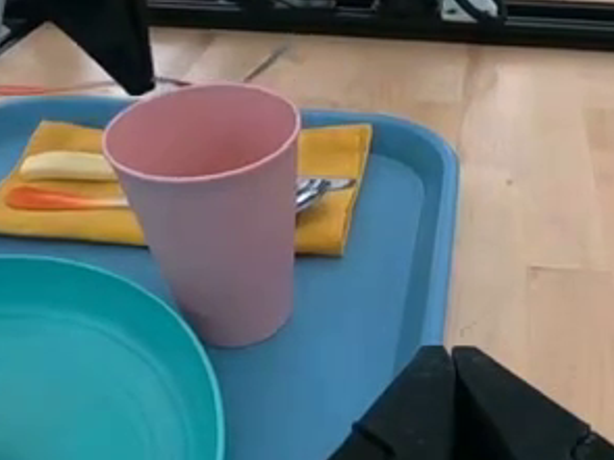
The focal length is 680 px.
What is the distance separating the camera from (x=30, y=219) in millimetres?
423

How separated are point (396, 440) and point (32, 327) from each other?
313mm

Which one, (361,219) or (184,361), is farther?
(361,219)

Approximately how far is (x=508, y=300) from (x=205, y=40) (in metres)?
0.427

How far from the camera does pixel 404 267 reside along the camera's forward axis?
37.6cm

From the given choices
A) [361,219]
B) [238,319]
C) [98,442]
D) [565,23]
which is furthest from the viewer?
[565,23]

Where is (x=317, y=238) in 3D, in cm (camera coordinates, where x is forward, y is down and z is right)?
(38.6, 0.5, 0.7)

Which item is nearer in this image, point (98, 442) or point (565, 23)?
point (98, 442)

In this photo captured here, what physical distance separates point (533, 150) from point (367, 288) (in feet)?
0.618

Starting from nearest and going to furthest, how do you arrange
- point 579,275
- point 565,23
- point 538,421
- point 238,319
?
point 538,421
point 238,319
point 579,275
point 565,23

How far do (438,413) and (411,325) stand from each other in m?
0.258

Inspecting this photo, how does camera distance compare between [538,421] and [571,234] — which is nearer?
[538,421]

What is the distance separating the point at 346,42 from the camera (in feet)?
2.102

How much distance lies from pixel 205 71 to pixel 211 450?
41.5cm

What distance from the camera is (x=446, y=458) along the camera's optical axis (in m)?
0.066

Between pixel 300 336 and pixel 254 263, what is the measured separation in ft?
0.194

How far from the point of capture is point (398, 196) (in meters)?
0.428

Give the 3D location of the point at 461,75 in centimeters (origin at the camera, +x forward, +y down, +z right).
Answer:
(57.2, -13.1, 13.2)

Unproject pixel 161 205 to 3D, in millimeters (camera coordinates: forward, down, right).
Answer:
(281, -10, -58)

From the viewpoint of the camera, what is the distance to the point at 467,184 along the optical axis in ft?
1.453

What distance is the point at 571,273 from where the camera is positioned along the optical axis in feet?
1.202

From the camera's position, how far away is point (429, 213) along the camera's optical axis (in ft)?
1.292

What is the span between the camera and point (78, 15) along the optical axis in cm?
38.4
